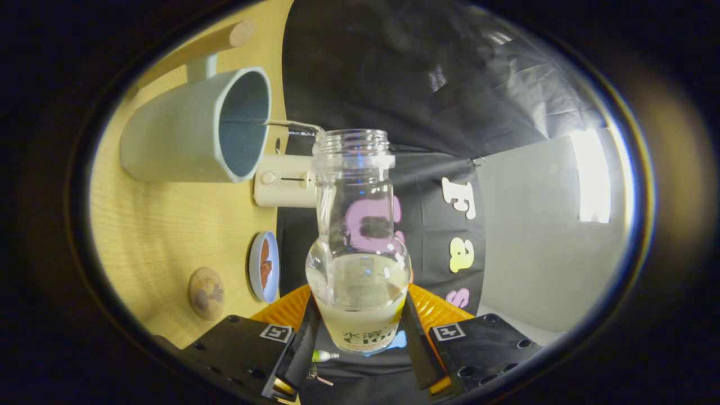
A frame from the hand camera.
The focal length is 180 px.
depth reading for pixel (x=298, y=302)	4.1 inches
depth of pixel (x=280, y=99)	24.6 inches
pixel (x=412, y=154) or pixel (x=242, y=315) nearer camera	pixel (x=242, y=315)
depth reading for pixel (x=441, y=327)	2.6 inches
estimated depth of pixel (x=452, y=333)	2.3 inches
camera range to pixel (x=350, y=126)	40.8 inches
